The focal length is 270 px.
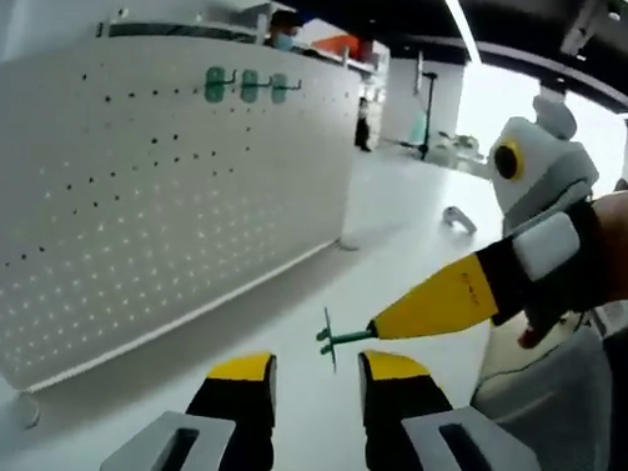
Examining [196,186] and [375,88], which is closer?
[196,186]

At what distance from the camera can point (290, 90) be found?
1.140 feet

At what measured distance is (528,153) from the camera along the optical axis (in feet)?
0.376

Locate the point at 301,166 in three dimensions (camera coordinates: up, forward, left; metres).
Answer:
(0.114, 0.432, 0.021)

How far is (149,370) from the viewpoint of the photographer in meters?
0.258

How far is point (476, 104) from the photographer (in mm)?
4033

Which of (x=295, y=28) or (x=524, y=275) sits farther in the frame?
(x=295, y=28)

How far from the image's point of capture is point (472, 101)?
4.061 meters

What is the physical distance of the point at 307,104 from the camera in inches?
15.15

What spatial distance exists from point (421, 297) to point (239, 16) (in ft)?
11.215

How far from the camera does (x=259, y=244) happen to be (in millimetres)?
420

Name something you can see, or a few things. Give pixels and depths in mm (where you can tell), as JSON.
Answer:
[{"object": "white pegboard", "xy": [149, 193], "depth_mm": 250}, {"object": "hook assembly", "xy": [351, 336]}]

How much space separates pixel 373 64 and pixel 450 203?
166.07 inches

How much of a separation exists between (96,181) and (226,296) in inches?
10.47

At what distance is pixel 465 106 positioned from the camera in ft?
13.700

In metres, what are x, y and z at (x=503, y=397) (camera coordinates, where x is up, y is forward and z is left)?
(-0.222, 0.239, -0.256)

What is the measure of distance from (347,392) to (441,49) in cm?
587.5

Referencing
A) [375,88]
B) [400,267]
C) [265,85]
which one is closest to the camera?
[265,85]
